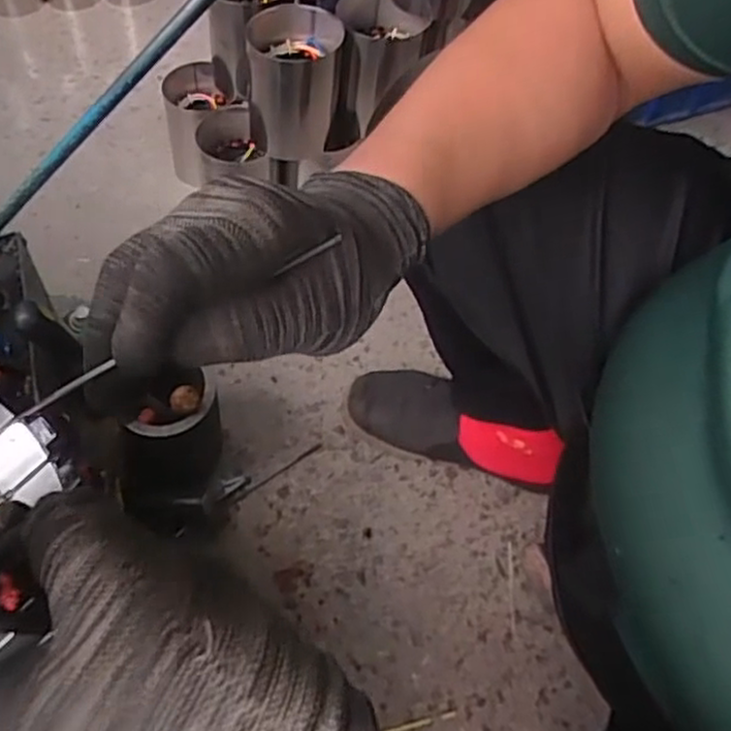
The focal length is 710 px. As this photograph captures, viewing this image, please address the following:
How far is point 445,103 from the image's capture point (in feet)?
1.228

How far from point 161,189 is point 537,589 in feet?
2.601

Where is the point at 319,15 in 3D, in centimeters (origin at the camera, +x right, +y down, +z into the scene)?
(-5.8, -45.1, 85.4)

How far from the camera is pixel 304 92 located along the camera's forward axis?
84.8 cm

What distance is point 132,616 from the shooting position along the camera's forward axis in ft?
0.639

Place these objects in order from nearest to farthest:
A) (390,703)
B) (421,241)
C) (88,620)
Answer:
(88,620)
(421,241)
(390,703)

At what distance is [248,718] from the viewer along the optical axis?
0.690 ft

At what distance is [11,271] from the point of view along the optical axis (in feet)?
2.224

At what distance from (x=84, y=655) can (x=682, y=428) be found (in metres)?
0.295

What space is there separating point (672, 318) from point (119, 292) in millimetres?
305

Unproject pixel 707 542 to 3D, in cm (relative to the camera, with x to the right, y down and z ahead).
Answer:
(14.5, 7.3, 35.1)

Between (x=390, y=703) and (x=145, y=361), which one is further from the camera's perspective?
(x=390, y=703)

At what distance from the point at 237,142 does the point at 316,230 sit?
0.816m

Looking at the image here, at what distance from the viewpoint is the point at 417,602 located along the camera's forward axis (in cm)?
81.2

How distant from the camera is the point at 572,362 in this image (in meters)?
0.481

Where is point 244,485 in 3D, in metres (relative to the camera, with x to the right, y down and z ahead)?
(-0.145, 0.135, 0.845)

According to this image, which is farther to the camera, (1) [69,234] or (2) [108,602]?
(1) [69,234]

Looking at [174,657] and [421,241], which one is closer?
[174,657]

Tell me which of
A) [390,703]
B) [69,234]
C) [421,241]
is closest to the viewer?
[421,241]

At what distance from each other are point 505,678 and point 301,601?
212 mm

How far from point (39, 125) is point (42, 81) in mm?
133

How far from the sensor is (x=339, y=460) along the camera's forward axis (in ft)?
2.879

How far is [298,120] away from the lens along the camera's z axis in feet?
2.903
